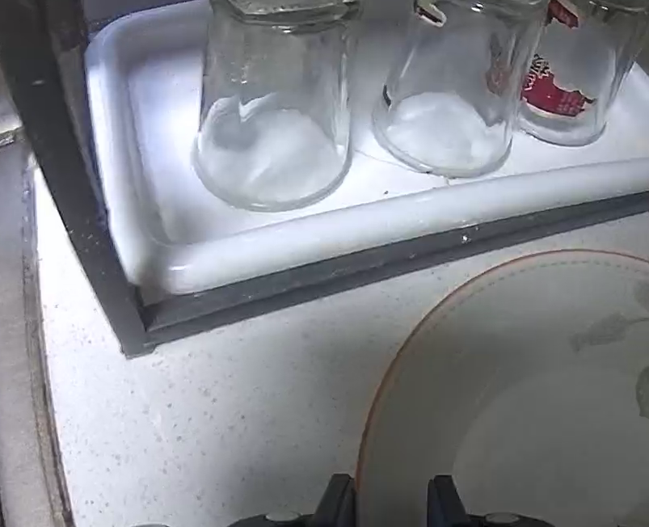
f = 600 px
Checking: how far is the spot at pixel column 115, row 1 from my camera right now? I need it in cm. 25.9 centimeters
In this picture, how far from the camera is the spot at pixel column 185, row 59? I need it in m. 0.276 meters
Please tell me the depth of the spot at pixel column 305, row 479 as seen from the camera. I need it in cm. 18.5 centimeters
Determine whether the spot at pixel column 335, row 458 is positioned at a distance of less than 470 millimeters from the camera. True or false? true
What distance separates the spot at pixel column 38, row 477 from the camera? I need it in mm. 176 millimeters
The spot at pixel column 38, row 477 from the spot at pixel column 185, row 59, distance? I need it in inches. 7.7 inches
